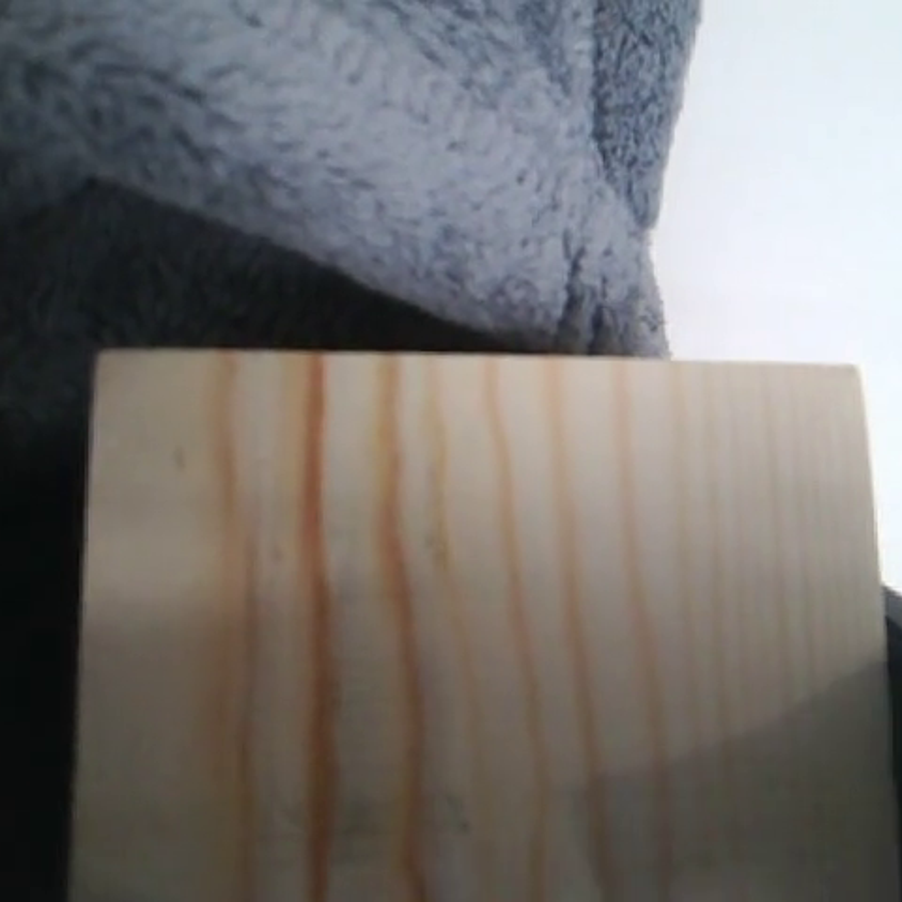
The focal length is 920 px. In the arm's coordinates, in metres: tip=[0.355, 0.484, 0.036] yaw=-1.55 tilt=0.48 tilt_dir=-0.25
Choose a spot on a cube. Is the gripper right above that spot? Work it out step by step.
Cube: at (480, 621)
Where the gripper would land: (461, 672)
Gap right in the image ~ -0.005 m (measured parallel to the ground, though from here the point appears right of the landing spot)
Gap up in the image ~ 0.011 m
Image right, in the arm's axes = (cos(yaw), sin(yaw)) = (cos(-1.55), sin(-1.55)) = (0.021, -1.000)
Image up, in the arm's axes = (-sin(yaw), cos(yaw)) = (1.000, 0.021)
Move = gap right * image right + gap up * image up = -0.005 * (0.021, -1.000) + 0.011 * (1.000, 0.021) = (0.011, 0.005) m
New position = tip + move = (0.355, 0.484) + (0.011, 0.005) = (0.366, 0.489) m
Distance to move = sqrt(0.011**2 + 0.005**2) = 0.012 m
Lined up (within 0.02 m)? 0.012 < 0.02, so yes
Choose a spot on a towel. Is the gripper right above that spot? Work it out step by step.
Towel: at (320, 151)
Where the gripper would land: (461, 672)
Gap right in the image ~ -0.022 m
Gap up in the image ~ 0.053 m
Image right, in the arm's axes = (cos(yaw), sin(yaw)) = (cos(-1.55), sin(-1.55)) = (0.021, -1.000)
Image up, in the arm's axes = (-sin(yaw), cos(yaw)) = (1.000, 0.021)
Move = gap right * image right + gap up * image up = -0.022 * (0.021, -1.000) + 0.053 * (1.000, 0.021) = (0.053, 0.023) m
New position = tip + move = (0.355, 0.484) + (0.053, 0.023) = (0.408, 0.507) m
Distance to move = sqrt(0.053**2 + 0.023**2) = 0.058 m
Lined up (within 0.02 m)? 0.058 >= 0.02, so no
